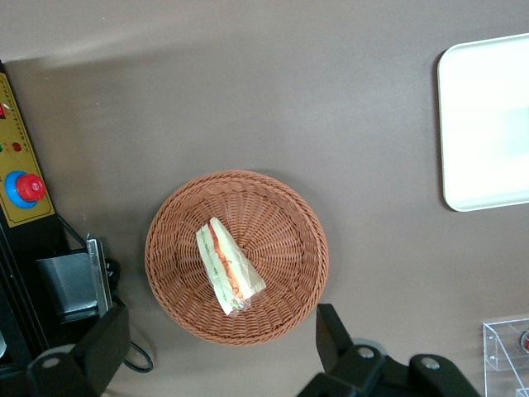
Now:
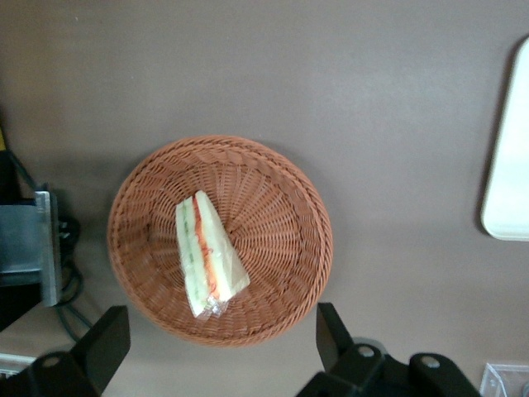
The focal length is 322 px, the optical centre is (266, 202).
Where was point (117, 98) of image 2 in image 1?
[136, 157]
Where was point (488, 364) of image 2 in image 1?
[485, 323]
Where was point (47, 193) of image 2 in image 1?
[95, 240]
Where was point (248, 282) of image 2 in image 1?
[264, 285]
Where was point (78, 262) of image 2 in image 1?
[121, 296]
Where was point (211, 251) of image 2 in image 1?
[230, 262]
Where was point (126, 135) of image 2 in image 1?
[146, 184]
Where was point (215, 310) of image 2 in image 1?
[241, 307]
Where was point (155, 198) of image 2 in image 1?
[178, 230]
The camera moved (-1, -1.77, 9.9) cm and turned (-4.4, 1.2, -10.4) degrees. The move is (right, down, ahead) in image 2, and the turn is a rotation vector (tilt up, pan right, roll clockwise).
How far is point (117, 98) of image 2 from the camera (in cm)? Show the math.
Same point in image 1: (136, 157)
Lens distortion: small
Corrected for the turn = (136, 157) rotated by (4.4, -1.2, 10.4) degrees = (139, 107)
Disparity in x = 139 - 117 = 22 px
Pixels from centre = 139 - 266 = -127 px
Depth = (focal length * move right - pixels from centre * move ahead) / disparity = (322 * (-1) - (-127) * 9.9) / 22 = (-322 - (-1257.3)) / 22 = 935.3 / 22 = 42.5 cm
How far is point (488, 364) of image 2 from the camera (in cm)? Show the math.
Same point in image 1: (485, 323)
Lens distortion: small
Corrected for the turn = (485, 323) rotated by (4.4, -1.2, 10.4) degrees = (447, 329)
Disparity in x = 447 - 488 = -41 px
Pixels from centre = 447 - 266 = 181 px
Depth = (focal length * move right - pixels from centre * move ahead) / disparity = (322 * (-1) - 181 * 9.9) / (-41) = (-322 - 1791.9) / (-41) = -2113.9 / (-41) = 51.6 cm
